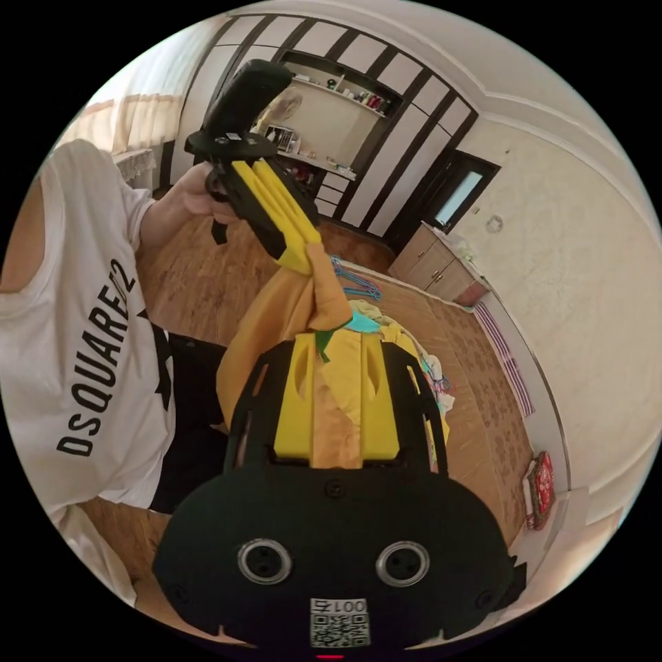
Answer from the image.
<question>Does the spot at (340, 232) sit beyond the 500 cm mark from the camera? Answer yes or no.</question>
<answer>No</answer>
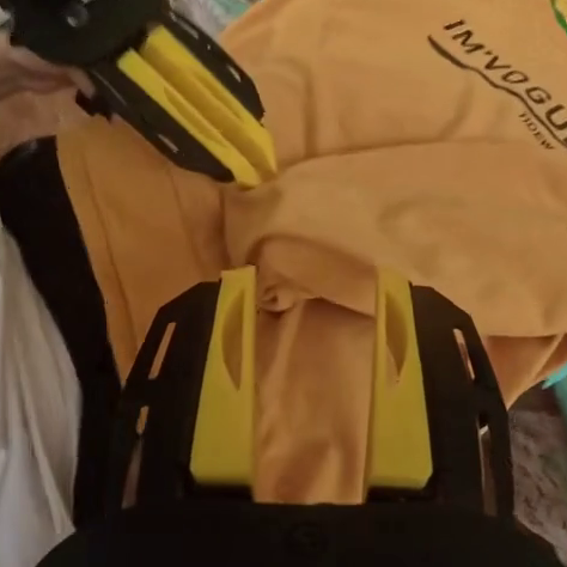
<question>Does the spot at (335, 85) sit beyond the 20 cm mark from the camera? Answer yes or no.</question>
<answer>Yes</answer>
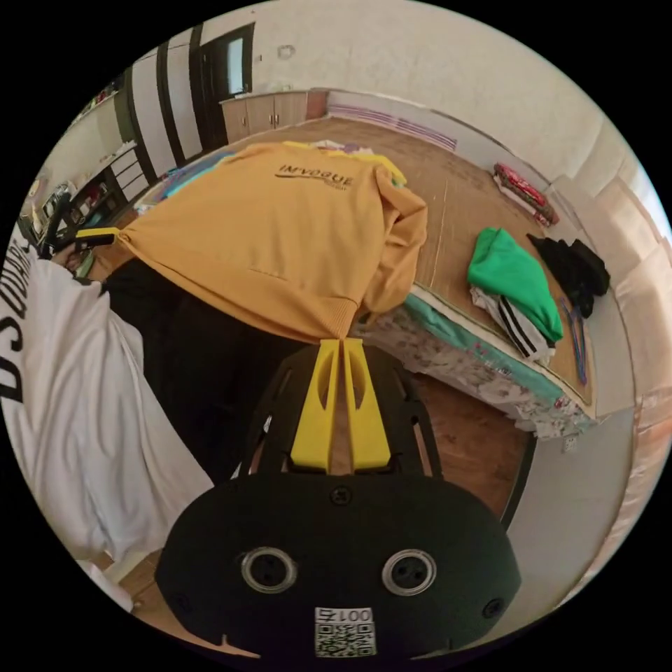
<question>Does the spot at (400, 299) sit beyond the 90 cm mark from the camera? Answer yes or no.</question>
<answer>No</answer>
